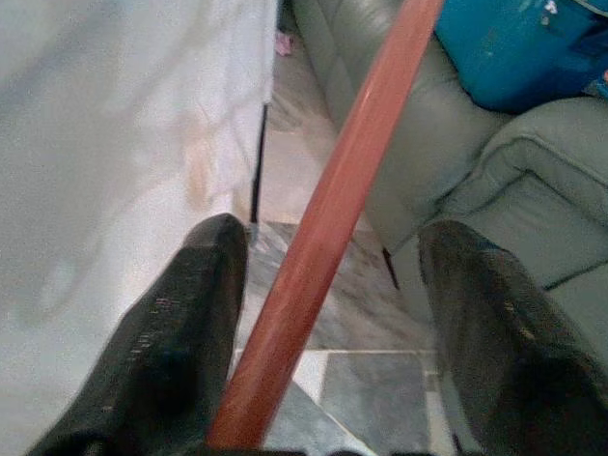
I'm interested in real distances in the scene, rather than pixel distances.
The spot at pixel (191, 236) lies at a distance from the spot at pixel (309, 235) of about 2.8 cm.
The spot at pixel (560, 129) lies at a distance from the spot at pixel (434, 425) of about 58.2 cm.
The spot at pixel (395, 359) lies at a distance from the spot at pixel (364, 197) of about 78.7 cm.
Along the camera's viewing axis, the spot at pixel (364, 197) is 10.6 cm out.
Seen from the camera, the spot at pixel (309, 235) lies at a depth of 9.8 cm.
